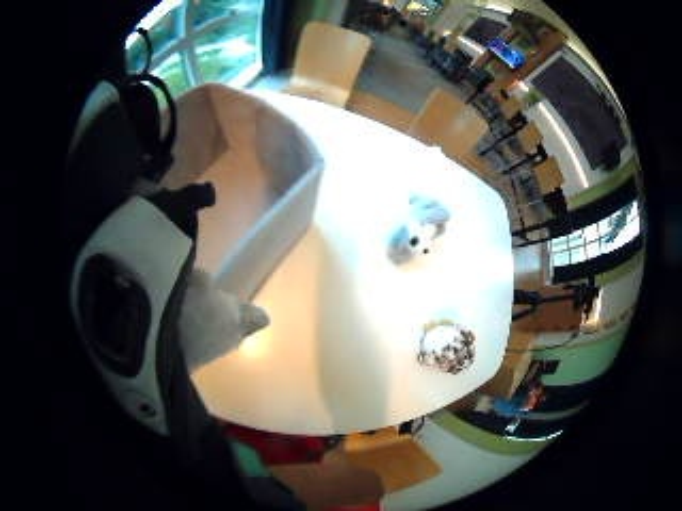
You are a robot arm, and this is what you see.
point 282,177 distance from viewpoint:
21.6 centimetres.
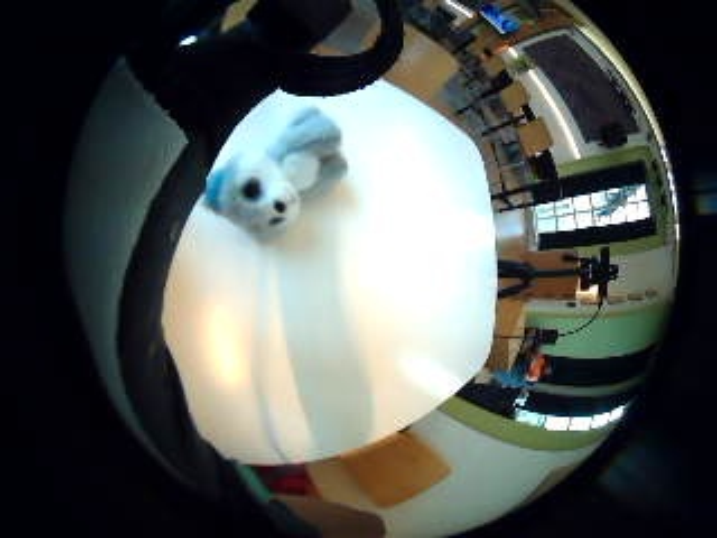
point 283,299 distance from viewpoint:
16.9 centimetres.
